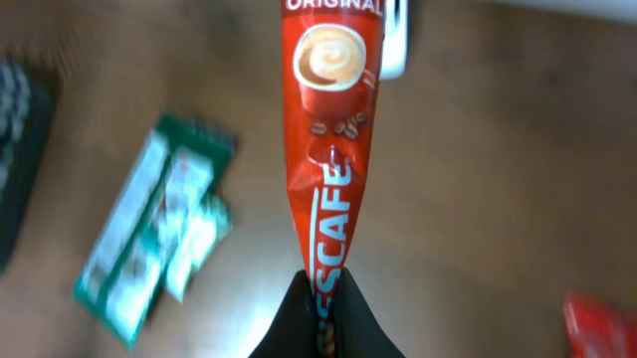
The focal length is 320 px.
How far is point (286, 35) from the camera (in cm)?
8.0
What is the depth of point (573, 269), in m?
0.366
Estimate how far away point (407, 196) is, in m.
0.408
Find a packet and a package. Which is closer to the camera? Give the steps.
Packet: at (332, 28), depth ≈ 7.6 cm
Package: at (186, 152), depth ≈ 44.1 cm
Comparison: 7.6 < 44.1
Closer: packet
